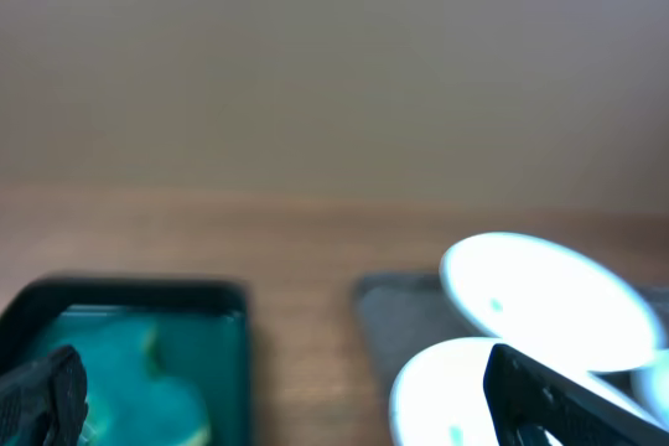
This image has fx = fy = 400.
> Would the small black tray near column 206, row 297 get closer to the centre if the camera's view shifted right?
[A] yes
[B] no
B
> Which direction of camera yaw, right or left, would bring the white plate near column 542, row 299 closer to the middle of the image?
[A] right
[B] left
A
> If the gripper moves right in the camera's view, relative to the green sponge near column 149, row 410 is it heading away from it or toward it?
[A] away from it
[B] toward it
A
